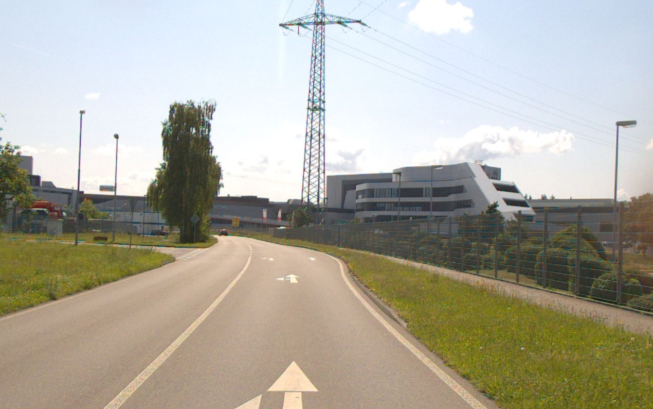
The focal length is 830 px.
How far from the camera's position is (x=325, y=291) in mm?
21559

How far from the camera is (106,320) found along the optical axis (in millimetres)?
14438

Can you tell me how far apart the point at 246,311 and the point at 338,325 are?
2.84m

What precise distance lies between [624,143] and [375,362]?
3232 centimetres

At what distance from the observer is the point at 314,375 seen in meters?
8.94

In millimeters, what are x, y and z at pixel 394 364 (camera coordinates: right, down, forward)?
(810, 1823, 9862)

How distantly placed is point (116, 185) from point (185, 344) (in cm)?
5674

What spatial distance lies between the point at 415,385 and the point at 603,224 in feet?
37.8

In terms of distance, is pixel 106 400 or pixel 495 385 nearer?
pixel 106 400

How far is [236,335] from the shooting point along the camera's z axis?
40.8 feet

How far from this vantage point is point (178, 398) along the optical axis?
7.66m

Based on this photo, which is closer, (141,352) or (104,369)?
(104,369)

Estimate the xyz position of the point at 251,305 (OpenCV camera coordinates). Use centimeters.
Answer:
(-157, 202, 1734)

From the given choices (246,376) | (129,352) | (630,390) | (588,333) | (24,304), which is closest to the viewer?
(630,390)

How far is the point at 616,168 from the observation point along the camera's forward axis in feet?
131

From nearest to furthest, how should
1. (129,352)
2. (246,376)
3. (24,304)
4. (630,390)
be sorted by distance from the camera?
(630,390), (246,376), (129,352), (24,304)

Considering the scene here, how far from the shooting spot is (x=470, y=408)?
7.52 meters

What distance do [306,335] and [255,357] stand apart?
2.23 m

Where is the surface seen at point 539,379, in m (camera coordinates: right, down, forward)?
(2.12, 1.66, 8.23)

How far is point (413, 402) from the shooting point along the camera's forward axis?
7.69m

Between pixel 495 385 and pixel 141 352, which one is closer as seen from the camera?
pixel 495 385

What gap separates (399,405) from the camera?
7516 millimetres

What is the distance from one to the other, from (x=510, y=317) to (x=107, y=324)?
6788mm
